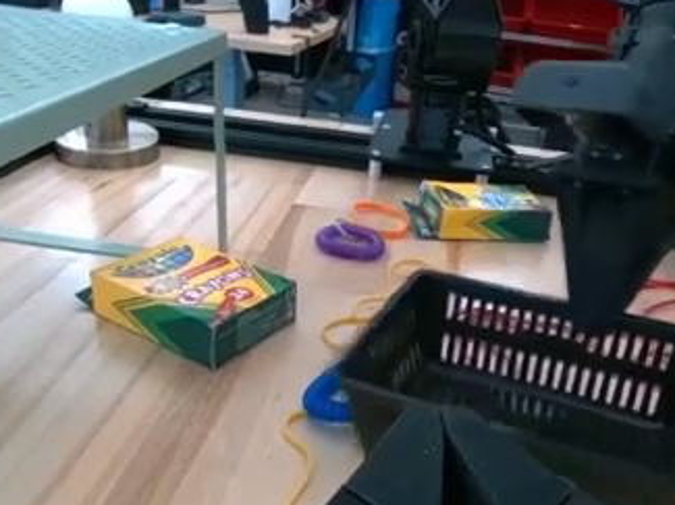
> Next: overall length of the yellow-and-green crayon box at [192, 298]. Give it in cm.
10.9 cm.
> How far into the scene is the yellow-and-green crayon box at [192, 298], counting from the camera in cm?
36.9 cm.
